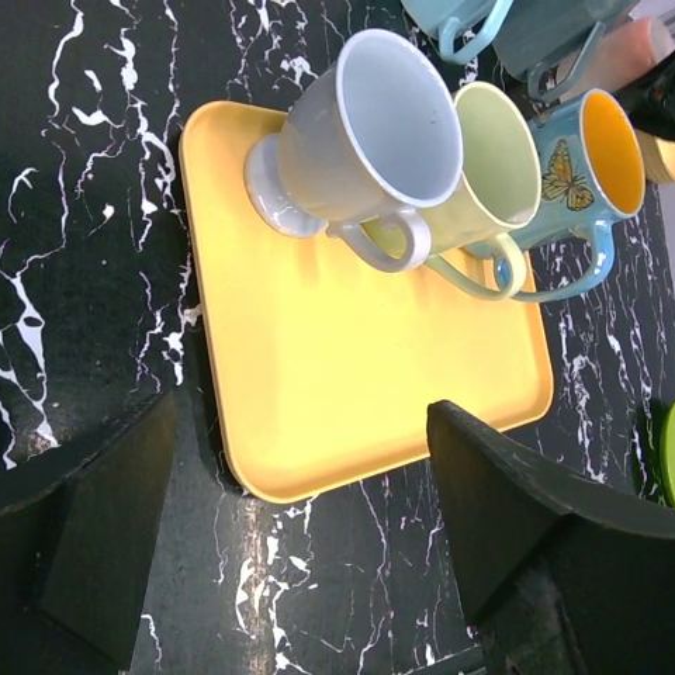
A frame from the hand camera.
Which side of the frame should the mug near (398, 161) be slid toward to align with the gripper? left
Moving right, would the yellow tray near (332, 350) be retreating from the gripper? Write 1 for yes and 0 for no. 1
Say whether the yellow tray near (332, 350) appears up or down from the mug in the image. down
